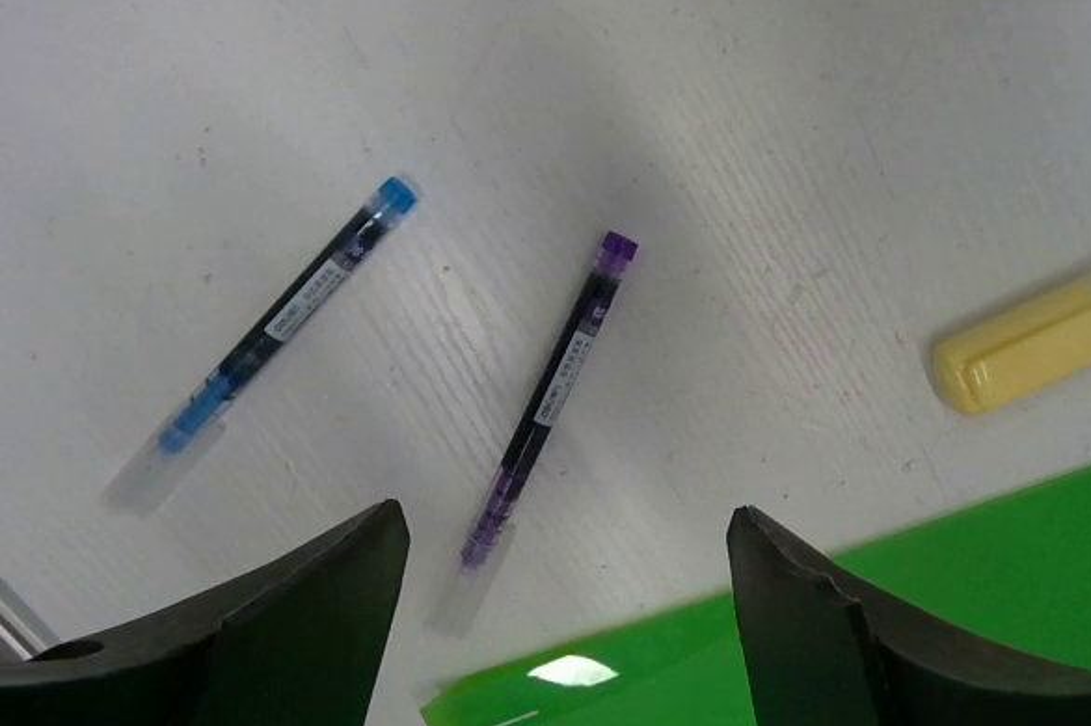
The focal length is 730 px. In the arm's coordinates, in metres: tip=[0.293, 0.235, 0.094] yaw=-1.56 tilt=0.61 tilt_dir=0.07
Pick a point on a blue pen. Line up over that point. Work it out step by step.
Blue pen: pixel (278, 324)
Where the gripper would land: (586, 424)
Gap right in the image ≈ -0.089 m
Gap up in the image ≈ 0.030 m
Image right, in the arm's axes = (cos(yaw), sin(yaw)) = (cos(-1.56), sin(-1.56)) = (0.011, -1.000)
Image up, in the arm's axes = (-sin(yaw), cos(yaw)) = (1.000, 0.011)
Move = gap right × image right + gap up × image up = -0.089 × (0.011, -1.000) + 0.030 × (1.000, 0.011) = (0.029, 0.089) m
Target = tip + move = (0.293, 0.235) + (0.029, 0.089) = (0.322, 0.324) m
Distance to move = √(0.029² + 0.089²) = 0.094 m
Already lined up (within 0.02 m)? 0.094 ≥ 0.02, so no
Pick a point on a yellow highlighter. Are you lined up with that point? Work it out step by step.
Yellow highlighter: pixel (1062, 324)
Where the gripper would land: (586, 424)
Gap right in the image ≈ 0.126 m
Gap up in the image ≈ 0.035 m
Image right, in the arm's axes = (cos(yaw), sin(yaw)) = (cos(-1.56), sin(-1.56)) = (0.011, -1.000)
Image up, in the arm's axes = (-sin(yaw), cos(yaw)) = (1.000, 0.011)
Move = gap right × image right + gap up × image up = 0.126 × (0.011, -1.000) + 0.035 × (1.000, 0.011) = (0.036, -0.126) m
Target = tip + move = (0.293, 0.235) + (0.036, -0.126) = (0.329, 0.109) m
Distance to move = √(0.036² + (-0.126)²) = 0.131 m
Lined up (within 0.02 m)? 0.131 ≥ 0.02, so no
